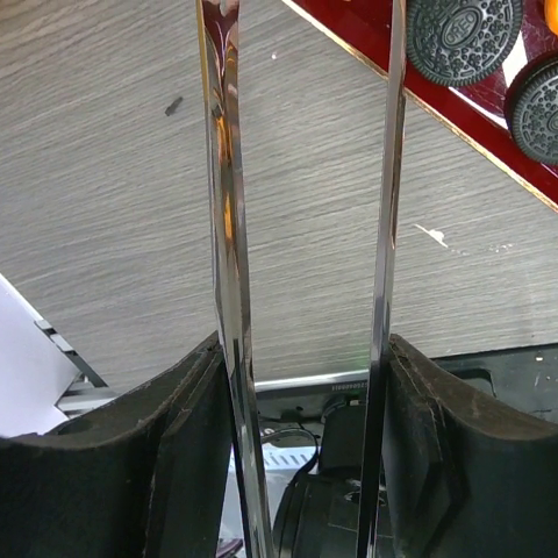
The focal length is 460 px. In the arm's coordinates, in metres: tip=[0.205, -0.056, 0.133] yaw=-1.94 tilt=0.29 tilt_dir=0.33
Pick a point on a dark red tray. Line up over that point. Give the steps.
Dark red tray: at (358, 23)
Where the gripper would land: (353, 178)
Offset right in the image ≈ 0.000 m
Offset up in the image ≈ 0.075 m
Image right, in the arm's axes = (cos(yaw), sin(yaw)) = (cos(-1.94), sin(-1.94)) = (-0.361, -0.933)
Image up, in the arm's axes = (-sin(yaw), cos(yaw)) = (0.933, -0.361)
Move = offset right × image right + offset up × image up = 0.000 × (-0.361, -0.933) + 0.075 × (0.933, -0.361) = (0.070, -0.027) m
New position = tip + move = (0.205, -0.056) + (0.070, -0.027) = (0.275, -0.083) m
Distance to move = √(0.070² + (-0.027)²) = 0.075 m
Lined up before the move (within 0.02 m)? 0.075 ≥ 0.02, so no
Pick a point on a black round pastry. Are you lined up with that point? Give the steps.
Black round pastry: at (459, 40)
Where the gripper would land: (353, 178)
Offset right in the image ≈ 0.041 m
Offset up in the image ≈ 0.072 m
Image right, in the arm's axes = (cos(yaw), sin(yaw)) = (cos(-1.94), sin(-1.94)) = (-0.361, -0.933)
Image up, in the arm's axes = (-sin(yaw), cos(yaw)) = (0.933, -0.361)
Move = offset right × image right + offset up × image up = 0.041 × (-0.361, -0.933) + 0.072 × (0.933, -0.361) = (0.052, -0.064) m
New position = tip + move = (0.205, -0.056) + (0.052, -0.064) = (0.257, -0.120) m
Distance to move = √(0.052² + (-0.064)²) = 0.082 m
Lined up (within 0.02 m)? 0.082 ≥ 0.02, so no
